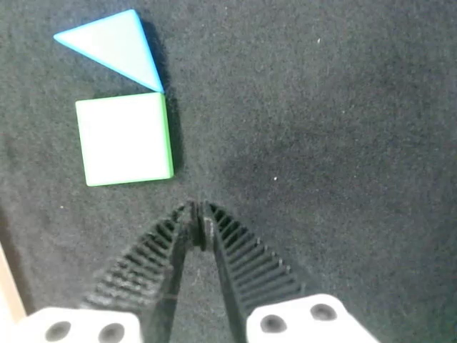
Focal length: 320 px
If this photo were turned upside down, which would then appear higher in it: the square or the light-blue triangle?
The square.
Laying a cloth over one half of the frame, left or right, which half leaves the square uncovered?
Right.
